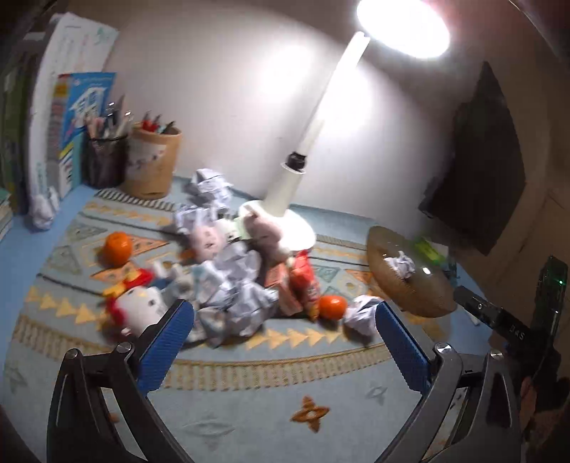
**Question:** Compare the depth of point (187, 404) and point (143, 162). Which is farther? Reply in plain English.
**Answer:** Of point (187, 404) and point (143, 162), the more distant from the viewpoint is point (143, 162).

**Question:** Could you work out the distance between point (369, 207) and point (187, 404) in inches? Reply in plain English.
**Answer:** The distance separating point (369, 207) and point (187, 404) is roughly 23.5 inches.

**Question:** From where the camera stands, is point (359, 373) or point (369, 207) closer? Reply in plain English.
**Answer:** Comparing how far point (359, 373) and point (369, 207) are from the camera, the nearer is point (359, 373).

